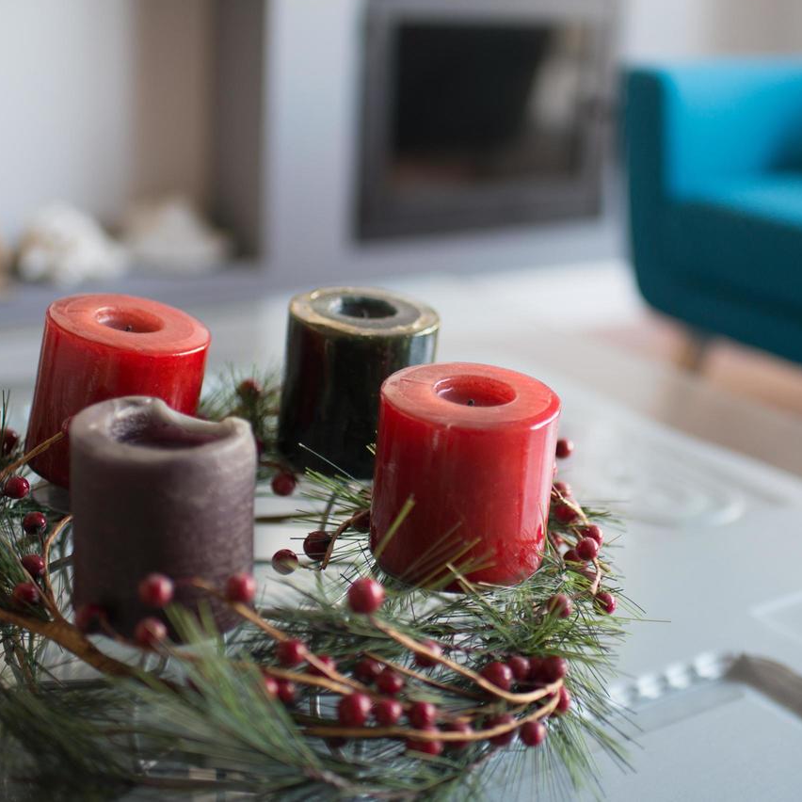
How far should the jaws open to grab the grey candle at 159,506 in metres? Roughly is fine. Reply in plain English. -> 0.06 meters or so.
Planning a pinch grasp on the red candle at 461,472: how wide is it in metres? Roughly is fine. Reply in plain English. -> The red candle at 461,472: about 0.07 meters.
Check the length of the dark green candle at 345,372. Answer in metres. Roughly is fine. Reply in plain English. -> It comes to about 0.08 meters.
